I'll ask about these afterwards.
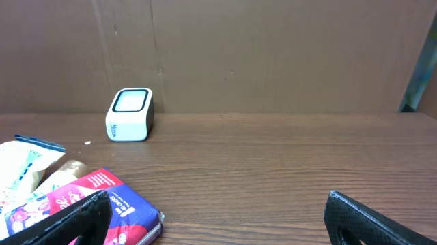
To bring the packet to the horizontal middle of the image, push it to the right.
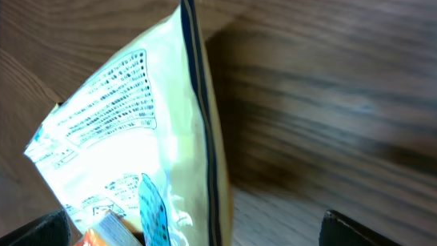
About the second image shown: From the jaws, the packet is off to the left as seen in the photo.
